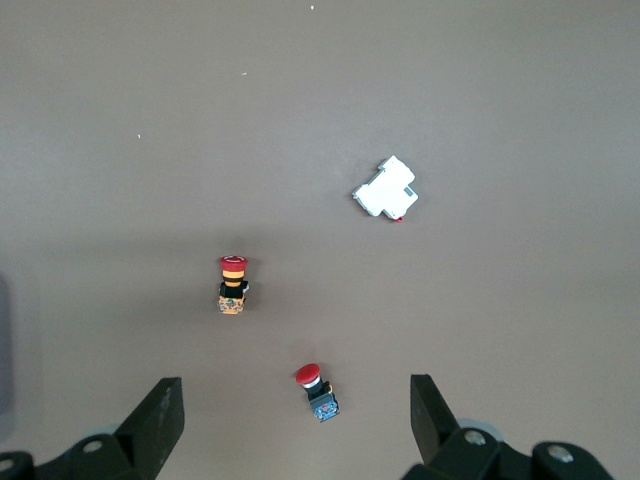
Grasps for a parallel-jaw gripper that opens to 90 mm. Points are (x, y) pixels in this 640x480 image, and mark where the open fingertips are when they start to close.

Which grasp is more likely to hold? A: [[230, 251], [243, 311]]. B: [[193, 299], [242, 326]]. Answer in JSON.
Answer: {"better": "A", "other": "slips"}

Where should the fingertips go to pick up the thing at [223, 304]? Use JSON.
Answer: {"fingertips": [[215, 282], [256, 283]]}

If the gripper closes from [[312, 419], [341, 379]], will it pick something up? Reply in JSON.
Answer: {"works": true}

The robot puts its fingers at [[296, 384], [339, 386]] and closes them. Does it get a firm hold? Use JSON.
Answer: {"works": true}

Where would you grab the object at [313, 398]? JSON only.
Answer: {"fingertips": [[302, 397], [336, 380]]}

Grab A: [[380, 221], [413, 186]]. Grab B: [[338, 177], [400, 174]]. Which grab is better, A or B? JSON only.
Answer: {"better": "A", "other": "finger_hits_object"}

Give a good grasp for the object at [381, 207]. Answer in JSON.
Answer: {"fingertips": [[370, 169], [405, 219]]}

